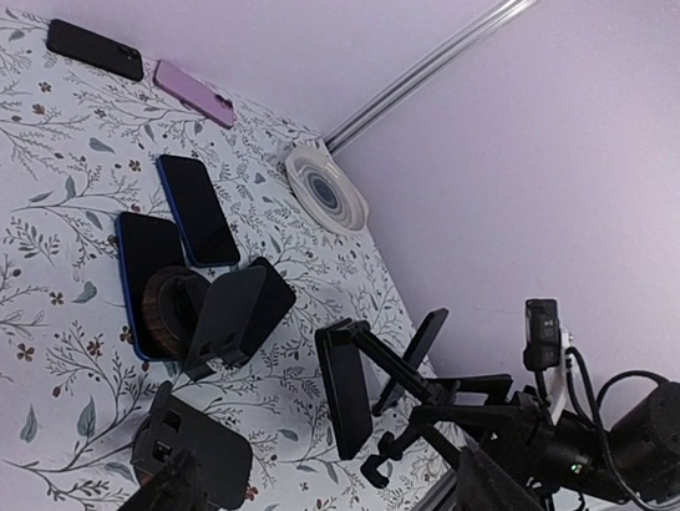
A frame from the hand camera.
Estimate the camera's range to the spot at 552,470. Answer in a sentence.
The spot at 552,470 sits 25.9 cm from the camera.
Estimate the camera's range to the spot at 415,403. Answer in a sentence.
The spot at 415,403 sits 61.9 cm from the camera.
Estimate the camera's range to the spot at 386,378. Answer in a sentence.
The spot at 386,378 sits 58.3 cm from the camera.
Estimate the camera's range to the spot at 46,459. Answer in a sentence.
The spot at 46,459 sits 21.2 cm from the camera.
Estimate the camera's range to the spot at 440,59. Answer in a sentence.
The spot at 440,59 sits 79.4 cm from the camera.
